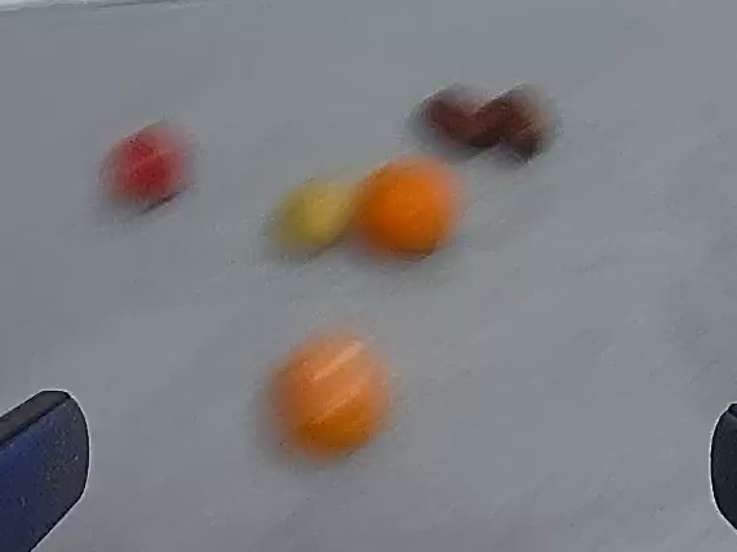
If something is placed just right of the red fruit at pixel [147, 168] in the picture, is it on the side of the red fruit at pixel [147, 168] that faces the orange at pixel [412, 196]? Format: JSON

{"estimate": "yes"}

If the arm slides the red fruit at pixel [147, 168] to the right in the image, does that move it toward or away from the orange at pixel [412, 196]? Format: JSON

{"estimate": "toward"}

